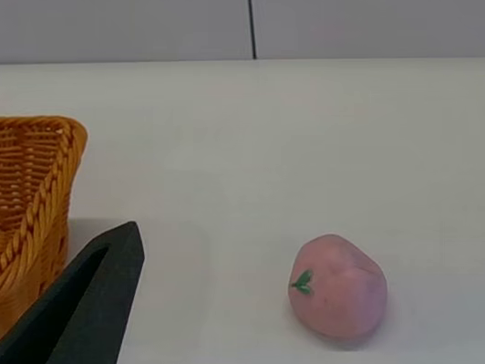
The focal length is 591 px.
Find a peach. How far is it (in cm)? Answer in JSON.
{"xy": [338, 286], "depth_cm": 30.8}
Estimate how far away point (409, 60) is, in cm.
65.6
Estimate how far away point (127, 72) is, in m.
0.660
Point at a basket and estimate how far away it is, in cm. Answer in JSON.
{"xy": [47, 203], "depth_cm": 32.9}
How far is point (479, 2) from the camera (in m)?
0.620
